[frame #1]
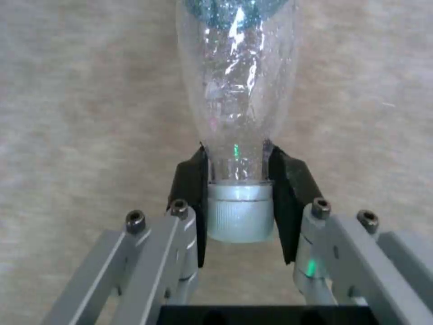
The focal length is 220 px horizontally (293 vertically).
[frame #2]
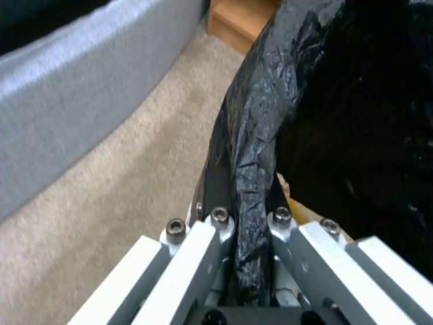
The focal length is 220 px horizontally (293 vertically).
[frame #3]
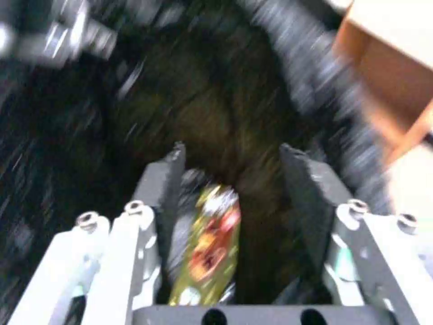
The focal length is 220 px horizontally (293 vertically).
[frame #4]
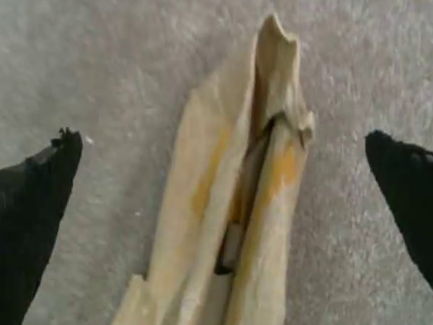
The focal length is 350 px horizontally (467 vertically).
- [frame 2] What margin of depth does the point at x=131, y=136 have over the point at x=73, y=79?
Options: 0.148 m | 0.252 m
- 0.148 m
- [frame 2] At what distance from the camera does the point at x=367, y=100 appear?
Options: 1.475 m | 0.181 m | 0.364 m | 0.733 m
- 0.181 m
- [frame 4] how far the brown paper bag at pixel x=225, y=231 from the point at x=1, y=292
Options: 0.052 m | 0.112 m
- 0.112 m
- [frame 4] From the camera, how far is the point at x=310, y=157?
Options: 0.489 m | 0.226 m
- 0.226 m
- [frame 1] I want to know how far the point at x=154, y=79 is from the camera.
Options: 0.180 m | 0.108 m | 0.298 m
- 0.180 m
